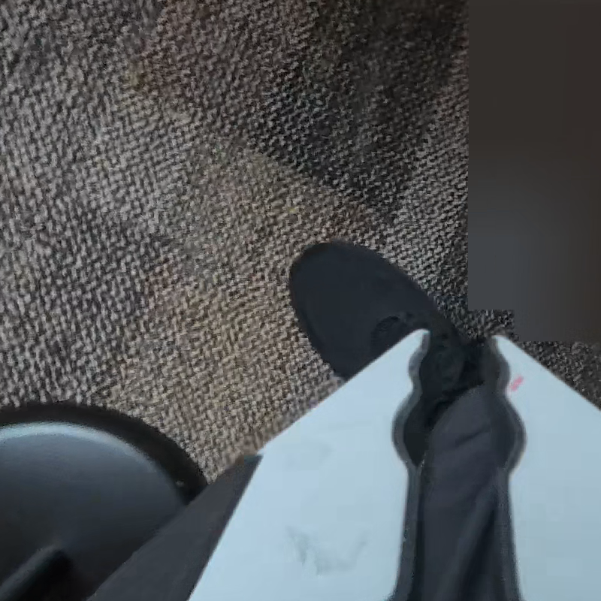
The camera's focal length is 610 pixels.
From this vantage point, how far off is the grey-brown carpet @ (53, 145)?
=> 58 cm
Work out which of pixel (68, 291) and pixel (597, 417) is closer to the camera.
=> pixel (597, 417)
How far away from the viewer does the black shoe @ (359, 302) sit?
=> 57 cm
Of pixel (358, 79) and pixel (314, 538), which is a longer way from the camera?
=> pixel (358, 79)
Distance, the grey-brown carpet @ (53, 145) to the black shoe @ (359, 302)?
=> 27 cm
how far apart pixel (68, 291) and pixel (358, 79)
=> 32 cm
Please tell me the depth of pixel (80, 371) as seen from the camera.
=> 56 cm
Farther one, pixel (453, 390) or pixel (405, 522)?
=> pixel (453, 390)
